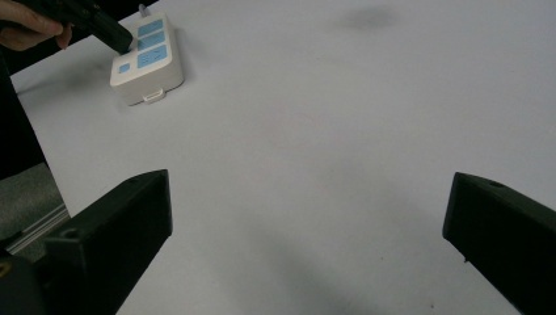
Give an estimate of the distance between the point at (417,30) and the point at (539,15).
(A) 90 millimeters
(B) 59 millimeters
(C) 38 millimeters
A
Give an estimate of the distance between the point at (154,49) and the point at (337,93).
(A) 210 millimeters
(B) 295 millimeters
A
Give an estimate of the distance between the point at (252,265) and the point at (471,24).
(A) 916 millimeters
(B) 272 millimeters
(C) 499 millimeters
B
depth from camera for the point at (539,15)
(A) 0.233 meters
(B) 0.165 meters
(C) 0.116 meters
A
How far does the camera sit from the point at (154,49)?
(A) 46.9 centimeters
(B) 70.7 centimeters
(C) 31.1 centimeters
C
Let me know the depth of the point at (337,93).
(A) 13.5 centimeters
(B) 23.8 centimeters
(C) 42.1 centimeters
B
